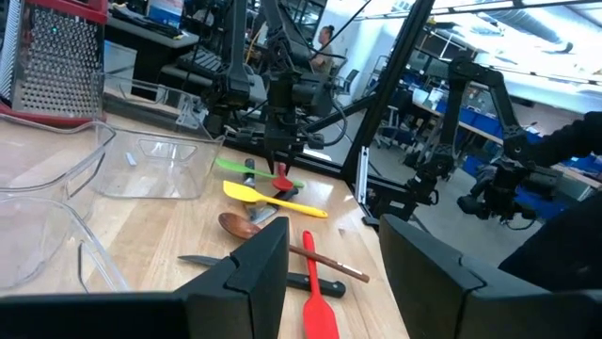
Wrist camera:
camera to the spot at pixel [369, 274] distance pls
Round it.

That's 47cm.

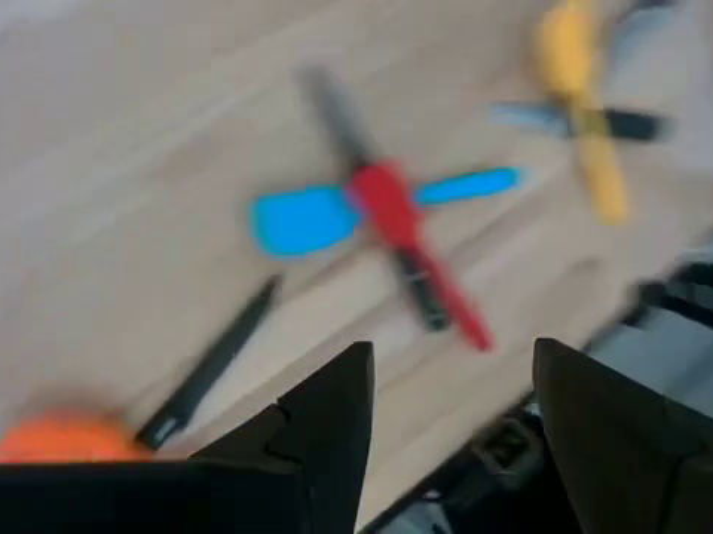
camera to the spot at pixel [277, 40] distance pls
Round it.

That's 28cm.

